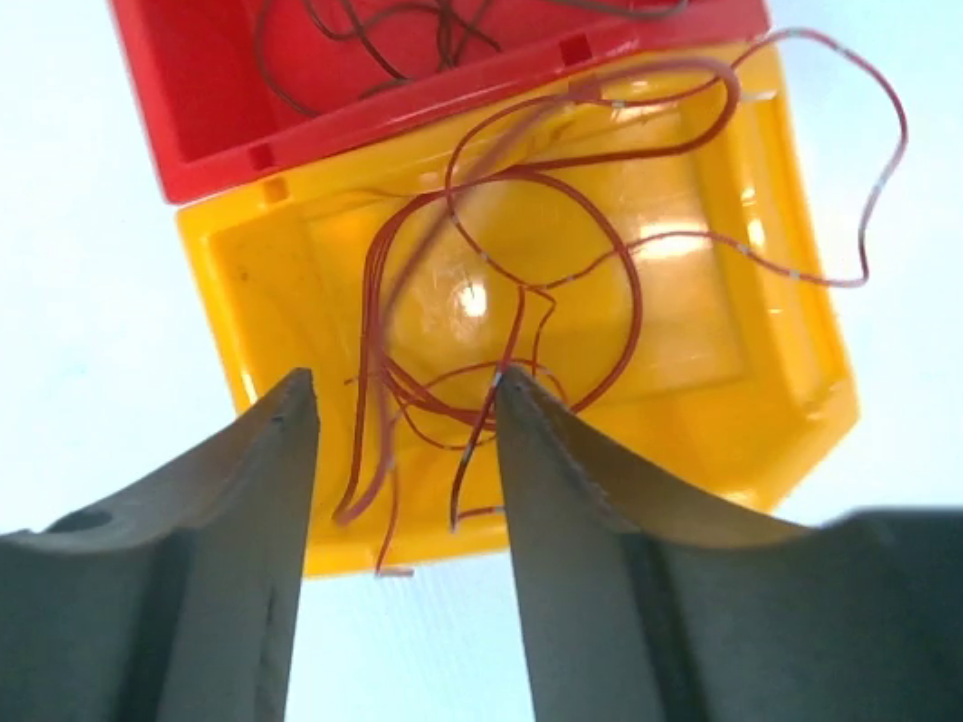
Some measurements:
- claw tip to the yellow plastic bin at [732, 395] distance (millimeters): 142
